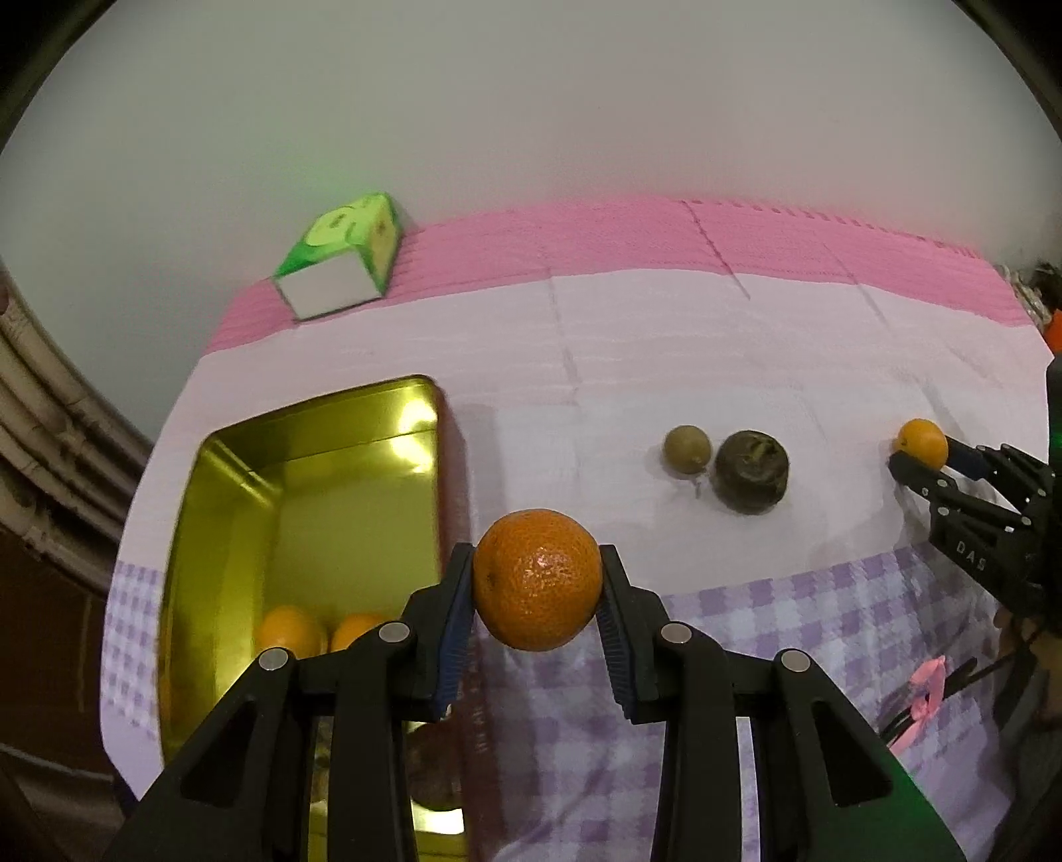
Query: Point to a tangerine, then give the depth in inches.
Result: [538, 579], 3.8 inches
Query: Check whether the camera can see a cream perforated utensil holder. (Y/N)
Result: N
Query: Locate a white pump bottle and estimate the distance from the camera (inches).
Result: not in the image
